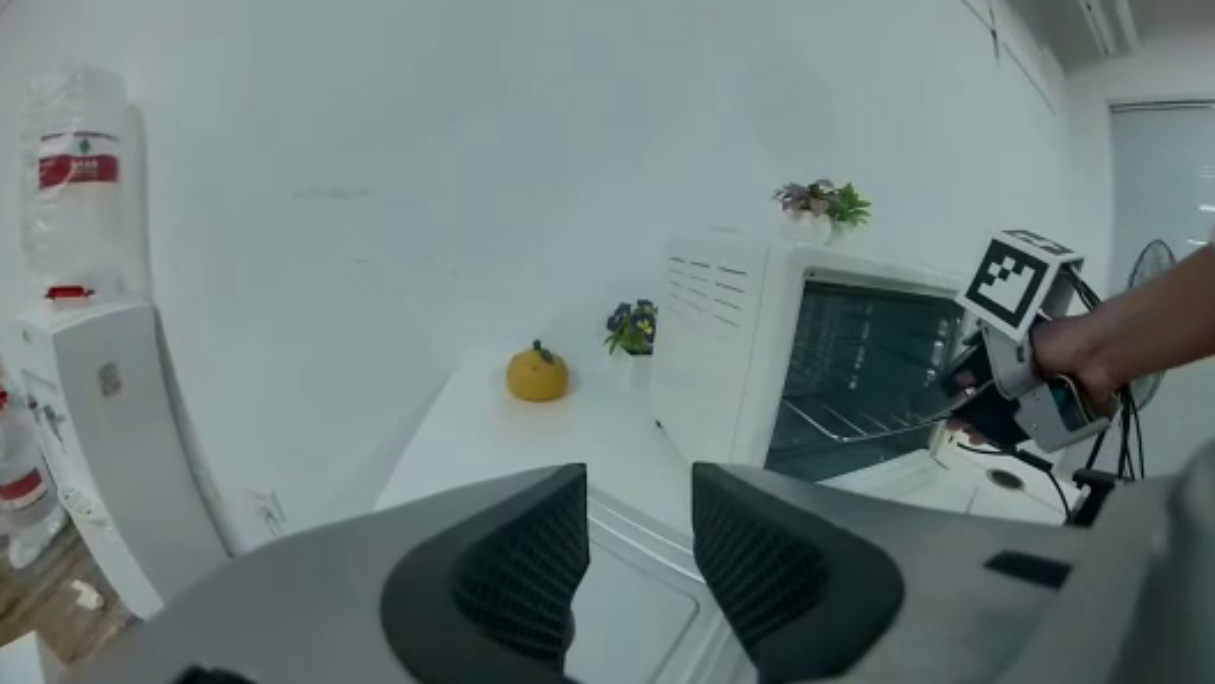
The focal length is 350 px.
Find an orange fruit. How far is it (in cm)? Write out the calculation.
Pixel: (539, 374)
Edges: (507, 371), (567, 371)
Apparent span = 567 − 507 = 60 px
True span ≈ 9.4 cm
Distance = focal length × true span ÷ apparent span = 350 × 9.4 ÷ 60 = 54.8 cm
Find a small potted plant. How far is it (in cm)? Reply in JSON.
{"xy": [636, 328], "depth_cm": 59.8}
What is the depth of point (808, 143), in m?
0.711
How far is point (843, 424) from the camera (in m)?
0.474
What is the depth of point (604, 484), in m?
0.350
